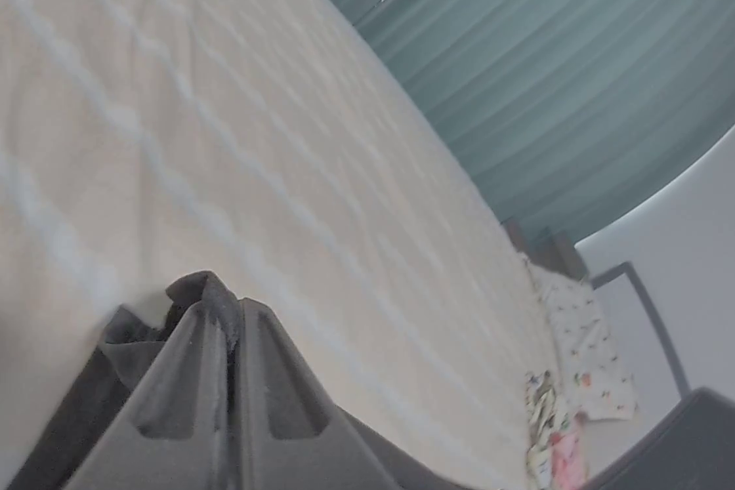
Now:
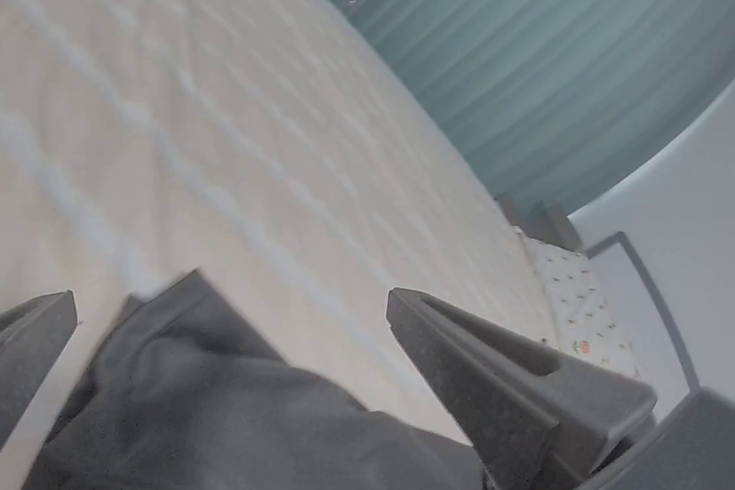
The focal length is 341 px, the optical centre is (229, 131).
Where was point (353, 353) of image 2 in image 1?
[351, 394]
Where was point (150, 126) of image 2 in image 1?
[138, 133]
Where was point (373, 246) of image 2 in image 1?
[378, 273]
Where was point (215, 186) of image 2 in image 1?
[207, 204]
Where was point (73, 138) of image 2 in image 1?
[48, 142]
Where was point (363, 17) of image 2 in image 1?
[373, 33]
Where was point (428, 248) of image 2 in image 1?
[435, 275]
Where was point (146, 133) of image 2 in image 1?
[132, 140]
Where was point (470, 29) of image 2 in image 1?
[481, 48]
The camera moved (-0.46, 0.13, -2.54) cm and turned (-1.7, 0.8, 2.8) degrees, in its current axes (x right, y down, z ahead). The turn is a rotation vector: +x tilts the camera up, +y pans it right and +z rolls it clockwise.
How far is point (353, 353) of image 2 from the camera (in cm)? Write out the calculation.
Match in image 1: (351, 394)
Lens distortion: too large to triangulate
Depth ~ 21.8 cm
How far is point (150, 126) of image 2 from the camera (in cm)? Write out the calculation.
Match in image 1: (138, 133)
Lens distortion: small
Without the rotation = (138, 133) rotated by (1.7, -0.8, -2.8) degrees = (133, 127)
Parallax in x = 133 - 150 = -17 px
Pixels from centre = 133 - 229 = -96 px
Depth = (focal length * move right - pixels from centre * move ahead) / parallax = (341 * (-0.46) - (-96) * (-2.54)) / (-17) = (-156.86 - 243.84) / (-17) = -400.7 / (-17) = 23.6 cm
